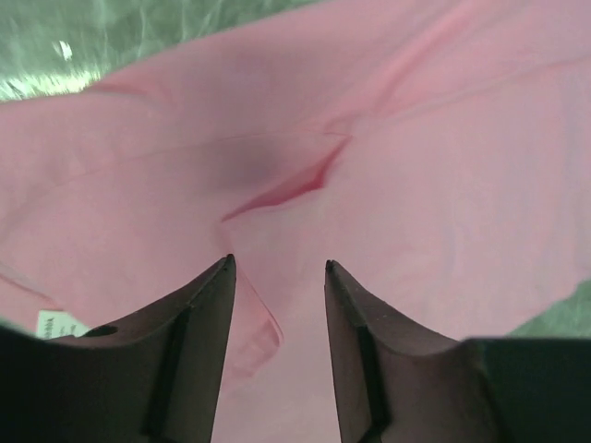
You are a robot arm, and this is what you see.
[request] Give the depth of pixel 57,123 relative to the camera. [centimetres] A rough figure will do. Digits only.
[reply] 18
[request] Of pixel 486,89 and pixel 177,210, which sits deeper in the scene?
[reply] pixel 486,89
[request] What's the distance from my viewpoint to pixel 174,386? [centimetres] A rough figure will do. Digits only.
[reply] 8
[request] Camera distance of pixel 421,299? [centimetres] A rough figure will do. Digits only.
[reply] 32
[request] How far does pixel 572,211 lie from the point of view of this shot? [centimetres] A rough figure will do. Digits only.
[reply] 37
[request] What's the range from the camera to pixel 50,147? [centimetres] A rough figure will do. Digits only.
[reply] 18
